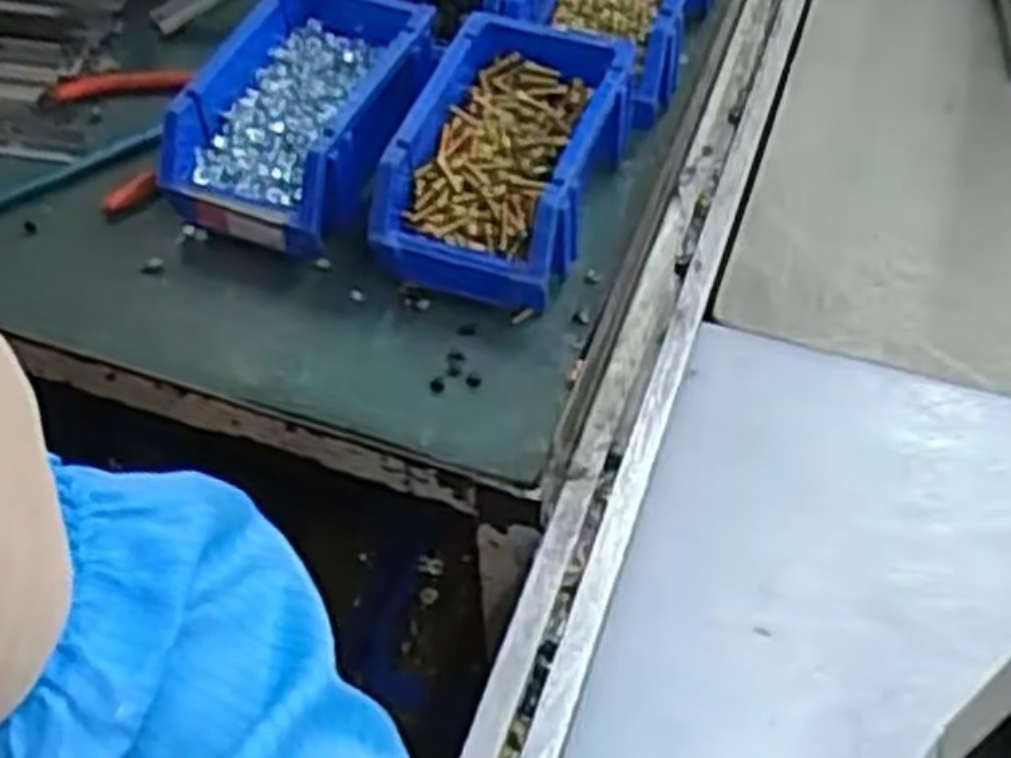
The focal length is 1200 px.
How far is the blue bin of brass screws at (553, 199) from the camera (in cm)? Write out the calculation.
Opposite edges: (557, 29), (439, 293)
True size ≈ 16.3 cm
Size in the image = √((557 - 439)² + (293 - 29)²) = 289 px
Distance from the camera = focal length · true size / size in the image = 1200 · 16.3 / 289 = 67.7 cm
